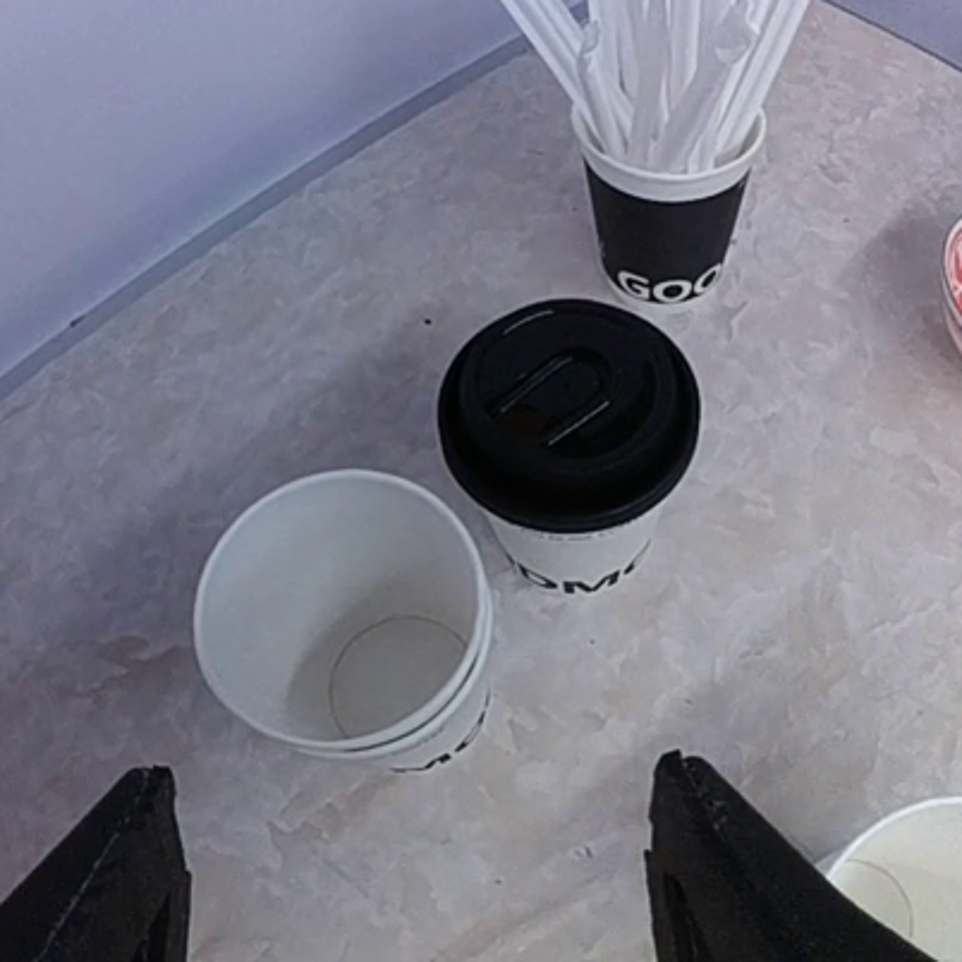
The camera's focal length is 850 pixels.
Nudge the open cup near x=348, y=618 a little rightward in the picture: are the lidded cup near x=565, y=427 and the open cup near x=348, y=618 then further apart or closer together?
Closer together.

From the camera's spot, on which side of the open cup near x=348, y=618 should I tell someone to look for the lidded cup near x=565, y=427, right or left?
Right.

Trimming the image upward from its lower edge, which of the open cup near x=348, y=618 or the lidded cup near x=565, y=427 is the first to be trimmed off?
The open cup.

